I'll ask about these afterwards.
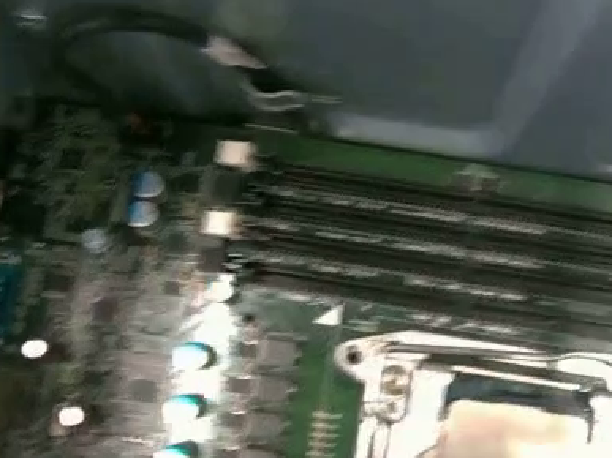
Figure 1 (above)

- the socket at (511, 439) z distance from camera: 16.4cm
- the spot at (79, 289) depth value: 19.5cm
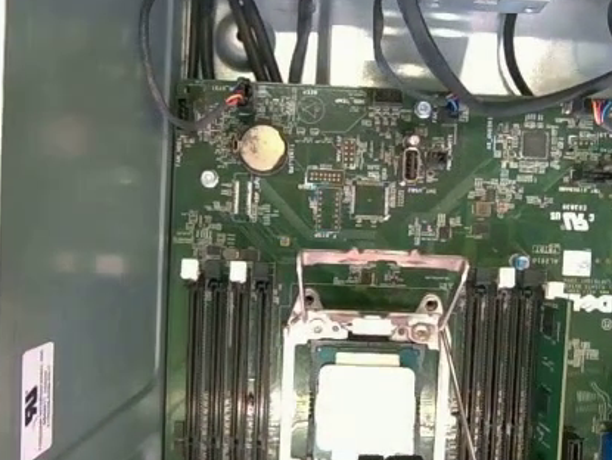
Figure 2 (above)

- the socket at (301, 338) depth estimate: 26.5cm
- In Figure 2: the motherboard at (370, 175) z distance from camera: 26.7cm
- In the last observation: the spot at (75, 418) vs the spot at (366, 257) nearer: the spot at (75, 418)
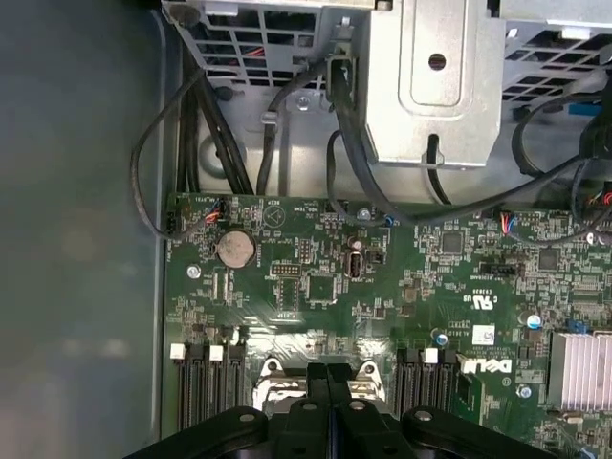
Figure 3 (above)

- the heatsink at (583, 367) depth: 21.5cm
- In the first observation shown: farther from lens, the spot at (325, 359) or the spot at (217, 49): the spot at (325, 359)
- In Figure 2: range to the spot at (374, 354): 25.9cm
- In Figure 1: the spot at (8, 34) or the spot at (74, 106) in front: the spot at (8, 34)
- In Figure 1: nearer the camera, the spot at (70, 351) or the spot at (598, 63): the spot at (598, 63)
